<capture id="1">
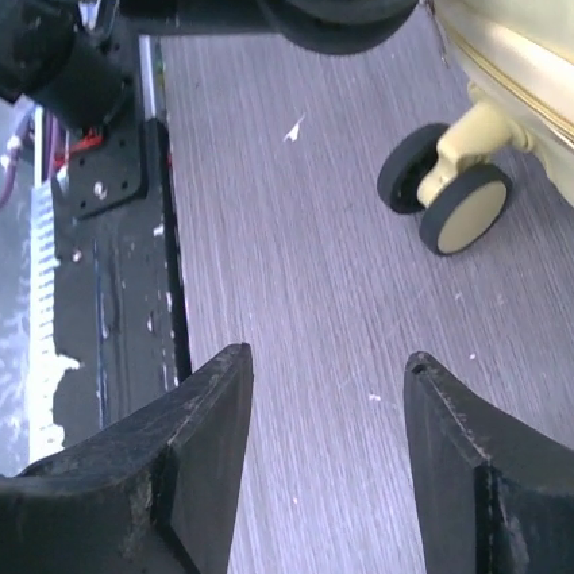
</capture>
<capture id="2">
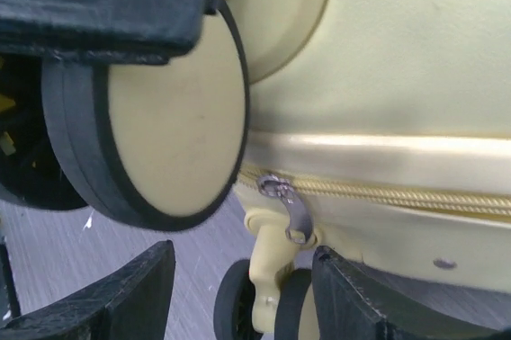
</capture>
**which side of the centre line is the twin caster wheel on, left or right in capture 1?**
right

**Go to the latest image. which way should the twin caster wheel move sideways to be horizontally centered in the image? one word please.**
right

